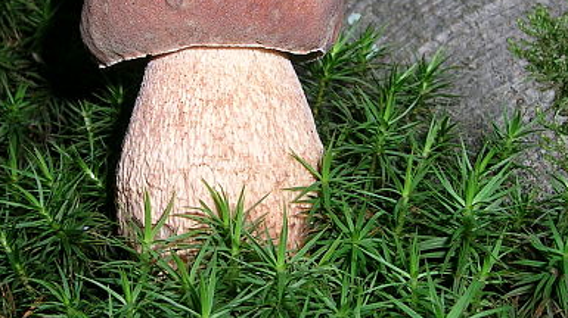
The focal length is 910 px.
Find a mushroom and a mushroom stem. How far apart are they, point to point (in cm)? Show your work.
Mushroom: pixel (217, 50), depth ≈ 29.4 cm
Mushroom stem: pixel (219, 140), depth ≈ 28.8 cm
Difference across the image ≈ 2.9 cm
Depth difference = 29.4 - 28.8 = 0.6 cm
Straight-line distance = sqrt(difference across the image^2 + depth difference^2) = sqrt(2.9^2 + 0.6^2) = 3.0 cm
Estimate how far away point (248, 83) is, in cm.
29.3
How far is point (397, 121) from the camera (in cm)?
33.2
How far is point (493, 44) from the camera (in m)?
0.337
